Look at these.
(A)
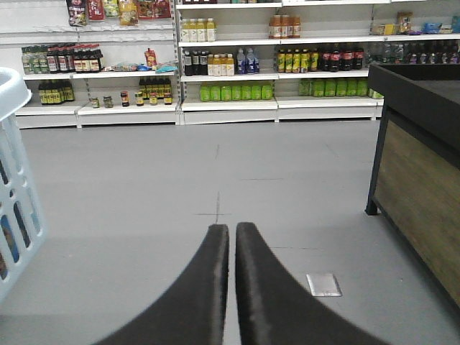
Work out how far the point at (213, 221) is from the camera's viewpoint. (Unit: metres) 1.84
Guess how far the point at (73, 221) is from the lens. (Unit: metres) 1.86
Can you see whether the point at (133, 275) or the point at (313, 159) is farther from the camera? point at (313, 159)
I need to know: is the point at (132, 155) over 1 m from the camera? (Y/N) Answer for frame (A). Y
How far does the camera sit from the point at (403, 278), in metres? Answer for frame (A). 1.42
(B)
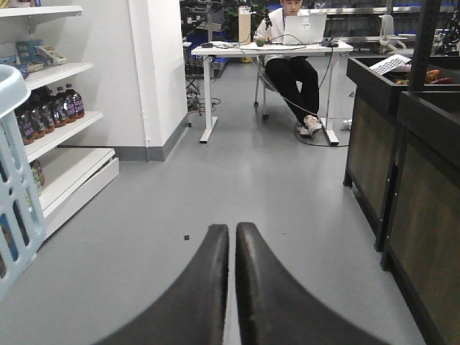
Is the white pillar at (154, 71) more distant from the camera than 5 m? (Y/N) N
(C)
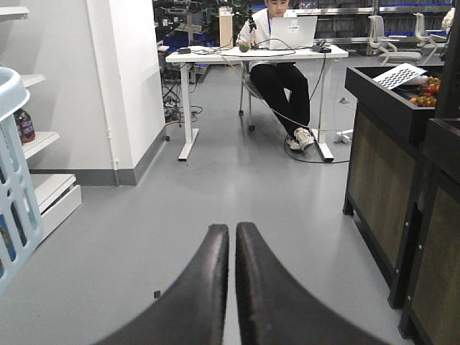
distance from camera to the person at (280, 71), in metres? 2.52
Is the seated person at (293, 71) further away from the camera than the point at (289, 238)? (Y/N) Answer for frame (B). Y
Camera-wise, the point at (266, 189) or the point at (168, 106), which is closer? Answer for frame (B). point at (266, 189)
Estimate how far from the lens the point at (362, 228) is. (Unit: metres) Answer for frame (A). 1.74
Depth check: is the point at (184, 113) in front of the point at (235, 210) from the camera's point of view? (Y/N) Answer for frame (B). N
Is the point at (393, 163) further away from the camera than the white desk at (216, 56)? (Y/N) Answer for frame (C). N
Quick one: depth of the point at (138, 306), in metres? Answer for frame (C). 1.27
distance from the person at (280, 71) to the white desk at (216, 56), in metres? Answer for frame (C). 0.52
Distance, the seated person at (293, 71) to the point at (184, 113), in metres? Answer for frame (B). 1.03
